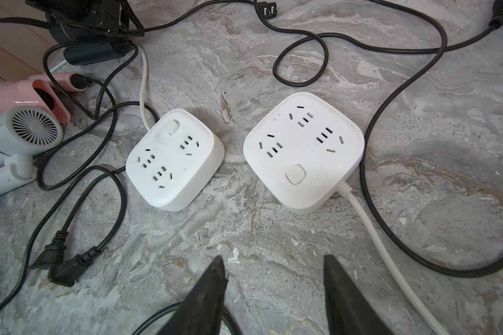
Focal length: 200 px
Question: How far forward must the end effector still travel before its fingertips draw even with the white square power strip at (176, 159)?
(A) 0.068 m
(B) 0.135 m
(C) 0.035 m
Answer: (B) 0.135 m

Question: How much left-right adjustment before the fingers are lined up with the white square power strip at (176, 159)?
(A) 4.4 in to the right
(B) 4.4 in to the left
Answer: (B) 4.4 in to the left

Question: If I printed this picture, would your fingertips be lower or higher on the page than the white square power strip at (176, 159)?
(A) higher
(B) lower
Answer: (B) lower

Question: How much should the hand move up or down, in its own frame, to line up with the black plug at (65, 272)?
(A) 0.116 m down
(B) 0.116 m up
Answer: (A) 0.116 m down

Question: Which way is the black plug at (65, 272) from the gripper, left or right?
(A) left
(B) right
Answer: (A) left

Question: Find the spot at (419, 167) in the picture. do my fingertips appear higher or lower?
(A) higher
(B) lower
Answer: (B) lower

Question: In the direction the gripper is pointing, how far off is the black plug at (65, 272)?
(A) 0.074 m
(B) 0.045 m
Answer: (A) 0.074 m

